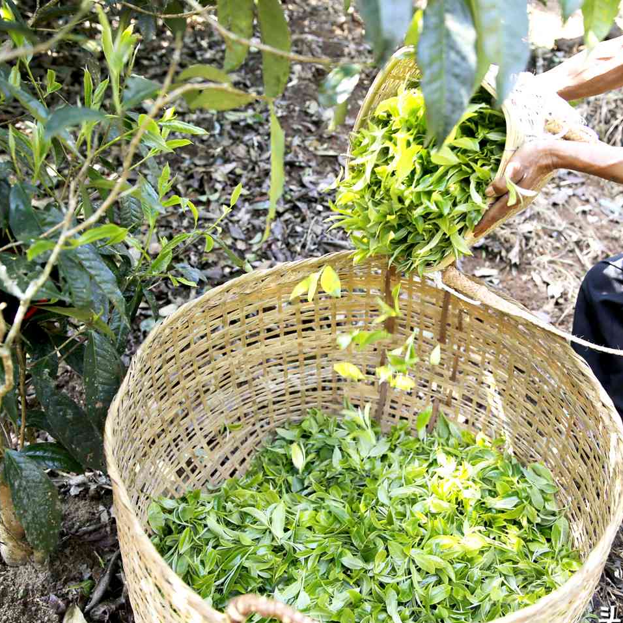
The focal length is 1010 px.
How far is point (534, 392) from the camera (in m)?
1.404
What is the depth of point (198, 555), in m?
1.252
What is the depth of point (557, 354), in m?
1.341
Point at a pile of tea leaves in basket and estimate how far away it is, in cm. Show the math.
Position in the image: (418, 181)
Opposite edges: (358, 260), (487, 92)
Span in pixels = √((487 − 358)² + (260 − 92)²) = 212 px
Actual span ≈ 25.5 cm
Distance = focal length × actual span ÷ span in pixels = 1010 × 25.5 ÷ 212 = 121.5 cm
